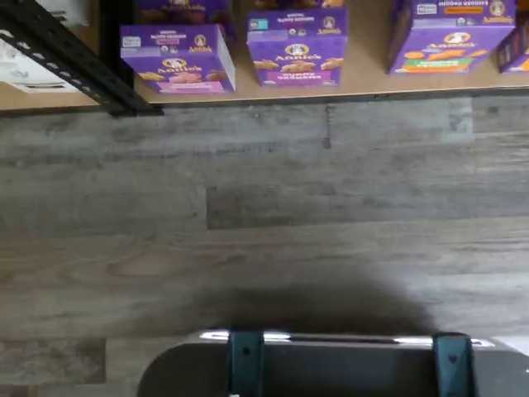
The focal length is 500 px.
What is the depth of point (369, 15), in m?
0.89
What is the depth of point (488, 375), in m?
0.59
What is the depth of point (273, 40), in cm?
69.2
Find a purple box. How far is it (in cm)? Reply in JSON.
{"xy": [296, 45], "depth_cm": 70.7}
